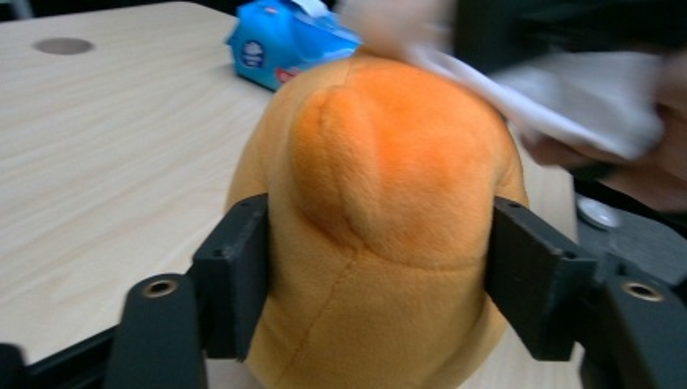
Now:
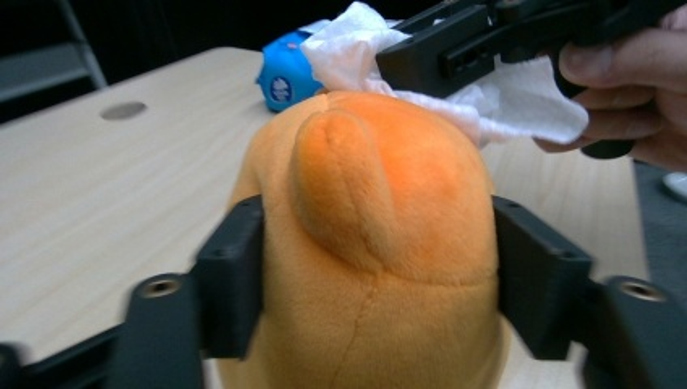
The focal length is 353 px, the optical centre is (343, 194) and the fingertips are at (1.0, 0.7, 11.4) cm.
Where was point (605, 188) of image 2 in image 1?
[548, 203]
